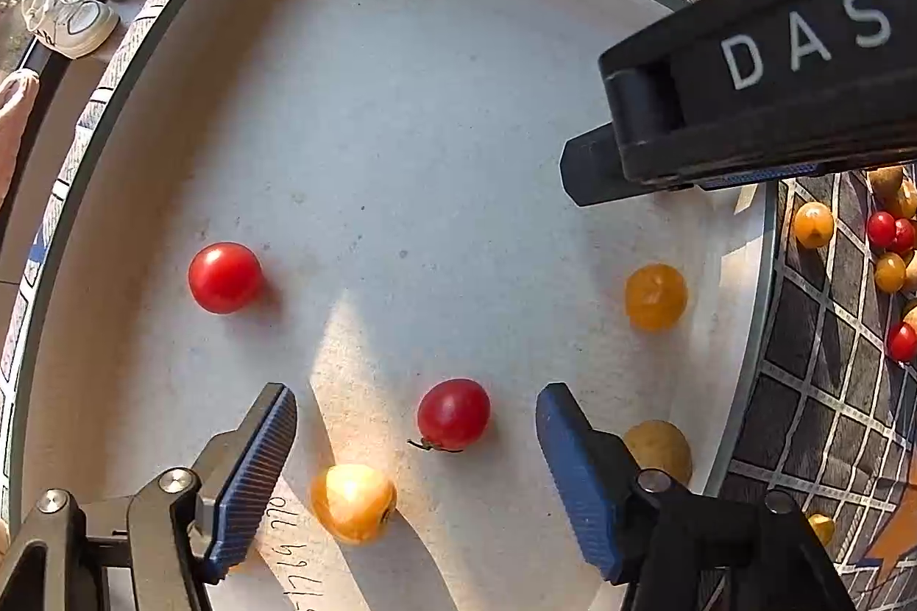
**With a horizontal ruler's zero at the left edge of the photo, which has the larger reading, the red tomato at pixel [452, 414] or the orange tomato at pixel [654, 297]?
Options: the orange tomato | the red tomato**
the orange tomato

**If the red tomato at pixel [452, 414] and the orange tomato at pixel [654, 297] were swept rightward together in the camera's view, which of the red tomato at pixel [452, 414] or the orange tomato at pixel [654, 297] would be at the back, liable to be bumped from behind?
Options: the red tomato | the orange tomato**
the red tomato

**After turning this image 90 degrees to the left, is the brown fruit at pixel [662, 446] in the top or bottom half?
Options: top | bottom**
top

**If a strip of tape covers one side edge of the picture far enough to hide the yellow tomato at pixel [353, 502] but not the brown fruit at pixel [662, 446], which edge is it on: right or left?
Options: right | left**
left

